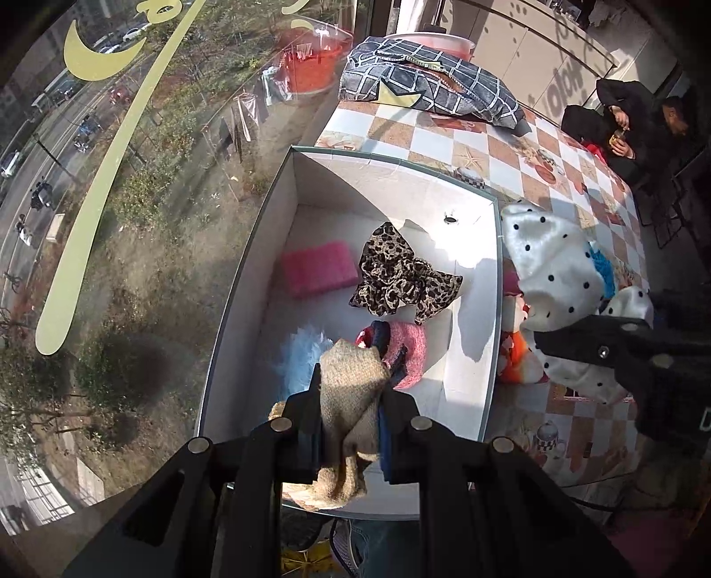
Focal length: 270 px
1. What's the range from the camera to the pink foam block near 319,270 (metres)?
0.272 metres.
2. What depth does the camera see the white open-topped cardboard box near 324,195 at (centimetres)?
28.9 centimetres.
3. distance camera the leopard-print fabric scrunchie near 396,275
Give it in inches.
10.0 inches.
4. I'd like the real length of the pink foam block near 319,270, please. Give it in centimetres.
7.0 centimetres.
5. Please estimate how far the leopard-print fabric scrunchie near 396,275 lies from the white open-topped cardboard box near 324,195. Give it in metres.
0.124 metres.
